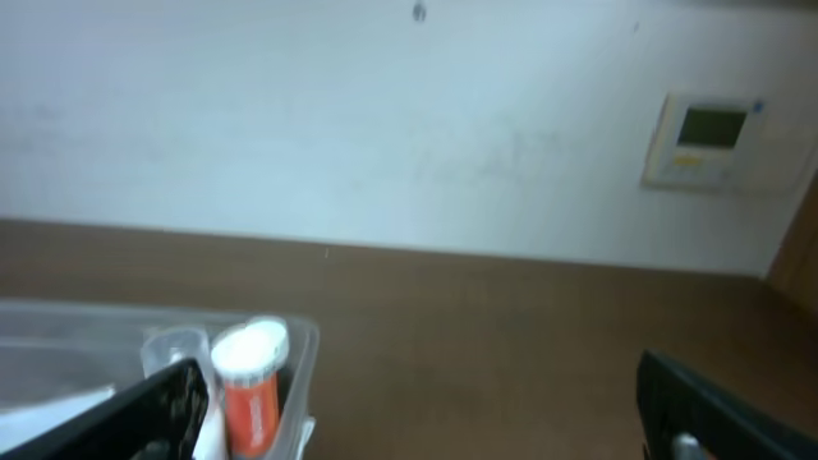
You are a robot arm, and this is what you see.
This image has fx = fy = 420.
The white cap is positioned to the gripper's left.
